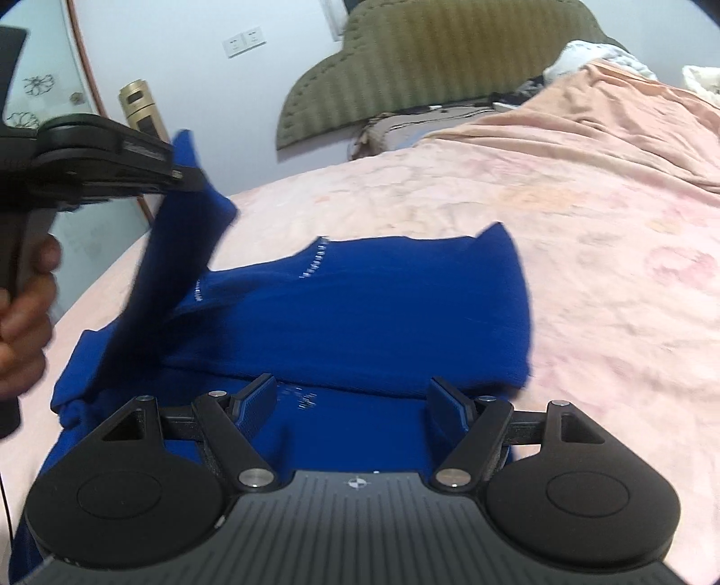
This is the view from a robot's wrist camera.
> Is the distance from the camera to point (x=306, y=33) smaller than the distance from the camera to point (x=347, y=294)? (Y/N)
N
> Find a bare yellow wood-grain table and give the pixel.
There isn't a bare yellow wood-grain table in this view.
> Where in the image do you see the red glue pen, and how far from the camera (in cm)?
I can't find the red glue pen in this picture.
> Determine whether the pink bedsheet @ (x=563, y=189) is positioned farther from the camera than point (x=521, y=436). (Y/N)
Y
